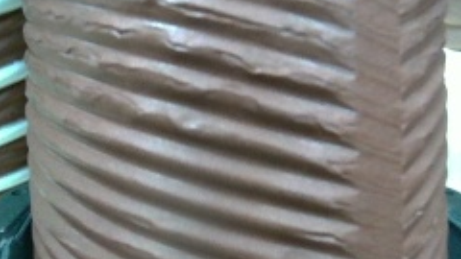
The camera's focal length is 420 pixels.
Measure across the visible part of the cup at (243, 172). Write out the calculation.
Real size ~ 6.3 cm
Endpoints: (31, 172), (444, 172)
Apparent size = 444 - 31 = 413 px
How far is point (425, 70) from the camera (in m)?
0.055
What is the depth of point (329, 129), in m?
0.051
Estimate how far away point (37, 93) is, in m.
0.067
